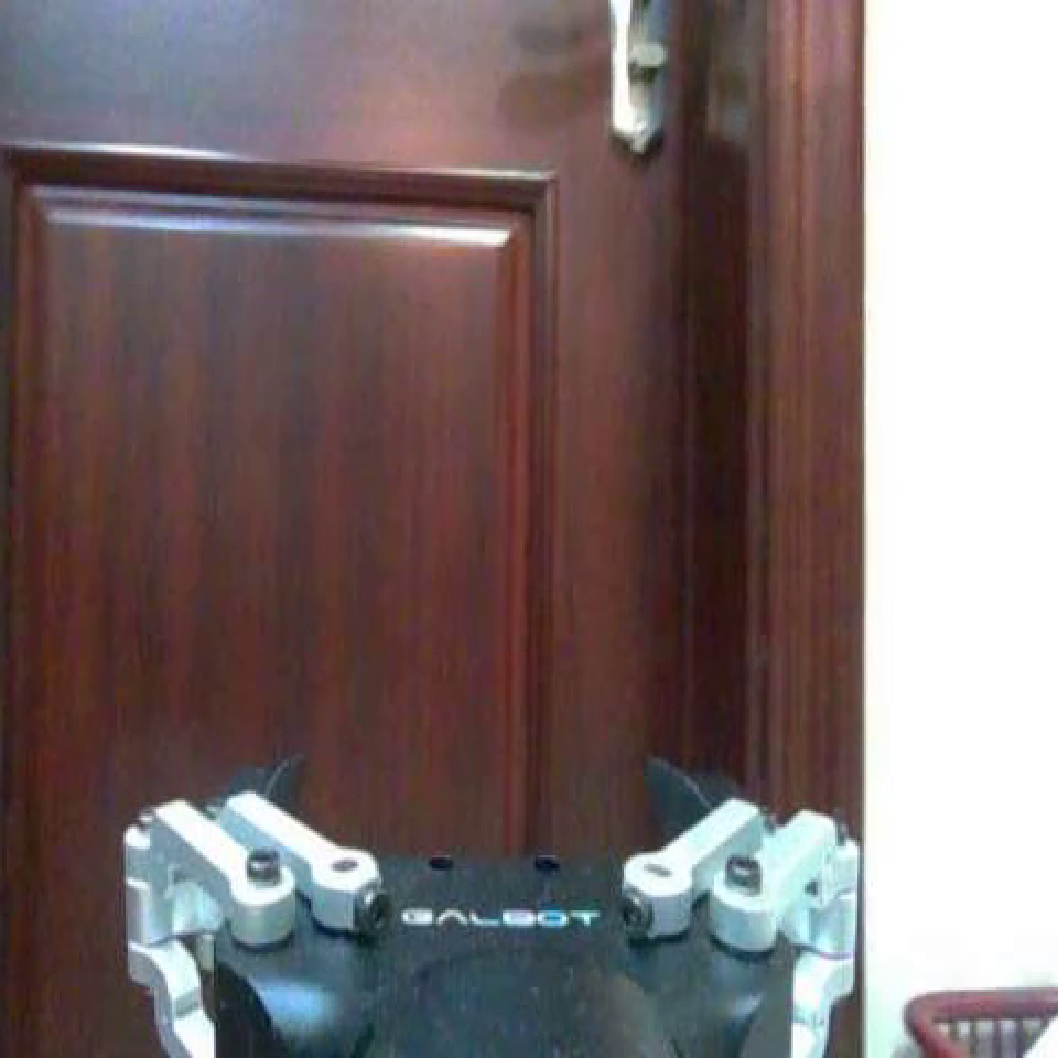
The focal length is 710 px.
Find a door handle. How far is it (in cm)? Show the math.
Position in the image: (631, 104)
Edges: (611, 78), (666, 78)
Span in the image = 666 - 611 = 55 px
Actual span: about 4.6 cm
Depth = focal length * actual span / span in the image = 710 * 4.6 / 55 = 59.4 cm
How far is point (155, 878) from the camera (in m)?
0.151
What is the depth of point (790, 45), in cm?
50.7
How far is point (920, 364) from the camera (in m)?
0.530
